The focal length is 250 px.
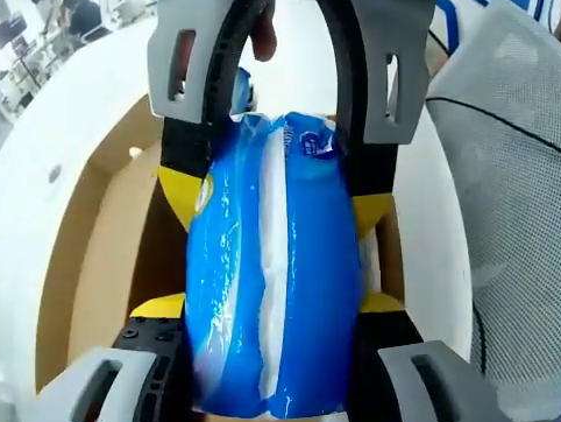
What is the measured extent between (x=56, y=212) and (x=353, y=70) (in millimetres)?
410

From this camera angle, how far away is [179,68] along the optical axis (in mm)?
74

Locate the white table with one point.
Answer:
[16,255]

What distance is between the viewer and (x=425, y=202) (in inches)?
8.94

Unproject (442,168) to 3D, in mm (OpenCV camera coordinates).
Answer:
(191, -44, 241)

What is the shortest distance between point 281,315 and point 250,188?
47 millimetres

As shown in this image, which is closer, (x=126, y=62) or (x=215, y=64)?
(x=215, y=64)

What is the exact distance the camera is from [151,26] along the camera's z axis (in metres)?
0.54

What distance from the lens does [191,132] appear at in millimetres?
88

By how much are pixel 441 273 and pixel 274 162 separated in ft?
0.66

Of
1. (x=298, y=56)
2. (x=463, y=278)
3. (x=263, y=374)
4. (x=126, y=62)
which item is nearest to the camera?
(x=263, y=374)

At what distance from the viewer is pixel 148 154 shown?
198 mm

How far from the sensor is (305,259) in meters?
0.08

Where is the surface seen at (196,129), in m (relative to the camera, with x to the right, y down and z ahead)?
(-0.032, -0.031, 0.087)

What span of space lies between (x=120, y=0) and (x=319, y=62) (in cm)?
485.4

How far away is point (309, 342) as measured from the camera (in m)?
0.07

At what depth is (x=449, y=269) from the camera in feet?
0.64

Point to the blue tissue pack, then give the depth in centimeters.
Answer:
(272, 266), 7.9 centimeters

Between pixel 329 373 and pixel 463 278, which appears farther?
pixel 463 278
